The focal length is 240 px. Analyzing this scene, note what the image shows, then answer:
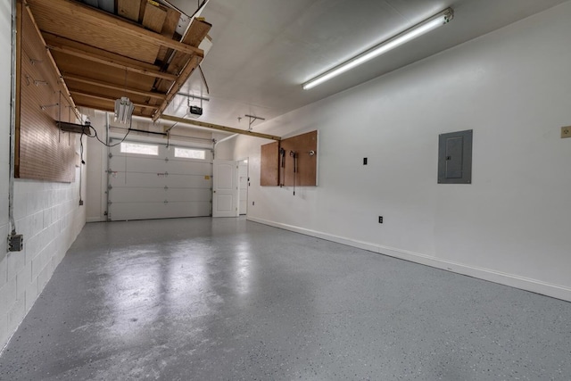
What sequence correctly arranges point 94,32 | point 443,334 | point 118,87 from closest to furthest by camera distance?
1. point 443,334
2. point 94,32
3. point 118,87

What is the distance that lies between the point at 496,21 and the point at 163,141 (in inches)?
326

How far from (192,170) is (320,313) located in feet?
24.8

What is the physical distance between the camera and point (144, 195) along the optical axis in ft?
24.8

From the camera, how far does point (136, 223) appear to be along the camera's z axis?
6.76 m

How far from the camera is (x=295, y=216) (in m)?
5.79

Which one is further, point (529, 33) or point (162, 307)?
point (529, 33)

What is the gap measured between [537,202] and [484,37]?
2.05 m

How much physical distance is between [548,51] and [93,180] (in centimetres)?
940

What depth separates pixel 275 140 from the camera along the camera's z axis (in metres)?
6.36

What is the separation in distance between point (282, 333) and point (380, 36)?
3412 millimetres

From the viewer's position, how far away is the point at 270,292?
7.77 ft

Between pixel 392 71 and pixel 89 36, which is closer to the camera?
pixel 89 36

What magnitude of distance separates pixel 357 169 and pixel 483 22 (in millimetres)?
2431

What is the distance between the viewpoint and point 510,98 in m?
2.70

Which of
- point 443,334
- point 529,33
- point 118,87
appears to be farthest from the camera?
point 118,87

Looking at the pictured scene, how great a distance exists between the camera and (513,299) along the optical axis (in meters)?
2.34

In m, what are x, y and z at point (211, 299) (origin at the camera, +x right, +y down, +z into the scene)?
(-0.68, 1.01, 2.19)

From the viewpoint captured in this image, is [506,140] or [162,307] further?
[506,140]

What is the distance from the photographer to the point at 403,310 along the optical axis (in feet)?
6.74

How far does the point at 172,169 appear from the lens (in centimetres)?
804

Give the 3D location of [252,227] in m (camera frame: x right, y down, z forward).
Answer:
(-0.89, 1.00, 6.31)

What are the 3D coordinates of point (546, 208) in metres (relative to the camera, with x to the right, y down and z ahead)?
(2.72, 0.19, 2.46)
